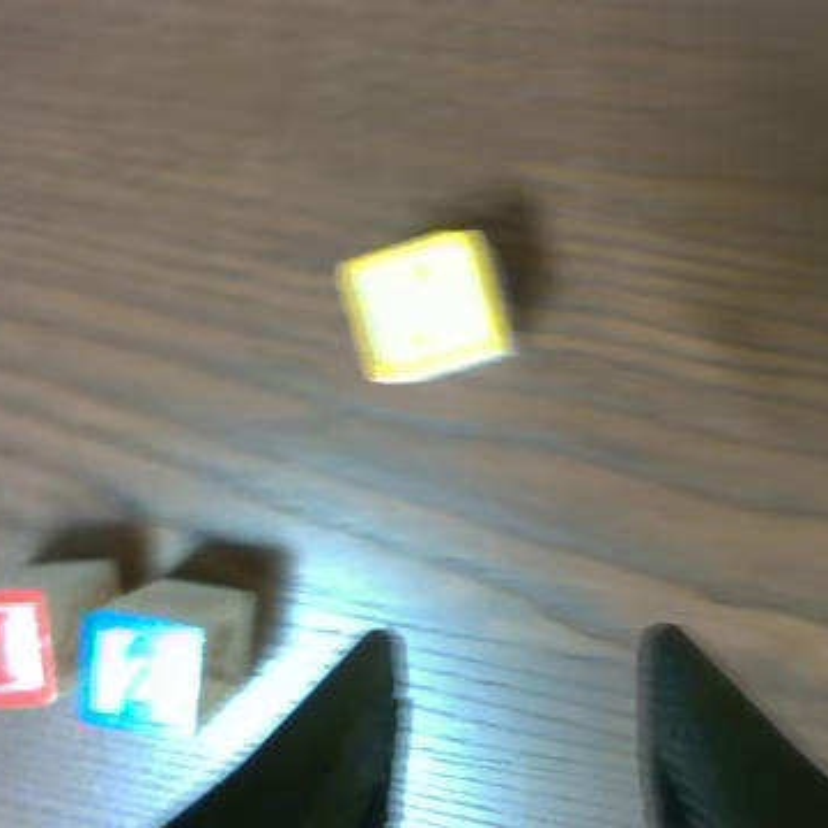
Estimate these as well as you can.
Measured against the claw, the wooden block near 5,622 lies left.
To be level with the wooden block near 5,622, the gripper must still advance 7.5 cm.
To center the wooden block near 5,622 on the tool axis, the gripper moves 12.9 cm left and 5.5 cm down.
